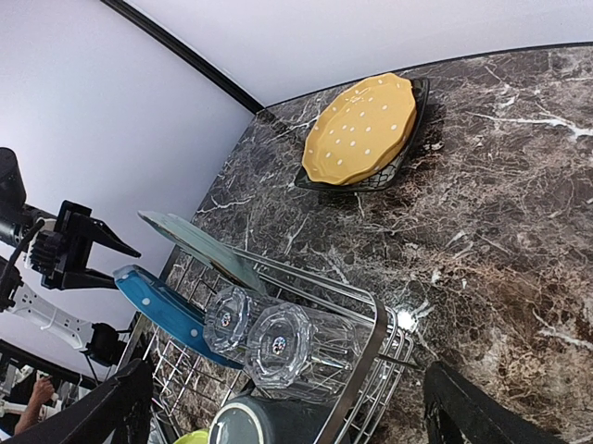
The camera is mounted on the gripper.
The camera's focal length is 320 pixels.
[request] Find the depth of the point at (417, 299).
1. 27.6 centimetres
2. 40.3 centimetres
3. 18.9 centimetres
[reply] 1
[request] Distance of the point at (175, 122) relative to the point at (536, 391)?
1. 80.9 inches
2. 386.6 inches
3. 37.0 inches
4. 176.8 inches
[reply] 3
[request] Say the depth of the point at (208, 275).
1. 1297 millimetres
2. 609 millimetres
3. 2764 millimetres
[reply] 2
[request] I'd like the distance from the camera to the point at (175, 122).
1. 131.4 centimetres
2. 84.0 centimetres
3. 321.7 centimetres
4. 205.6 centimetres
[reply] 2
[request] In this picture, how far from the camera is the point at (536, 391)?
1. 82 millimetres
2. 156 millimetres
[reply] 2
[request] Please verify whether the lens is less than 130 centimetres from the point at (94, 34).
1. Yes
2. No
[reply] 1
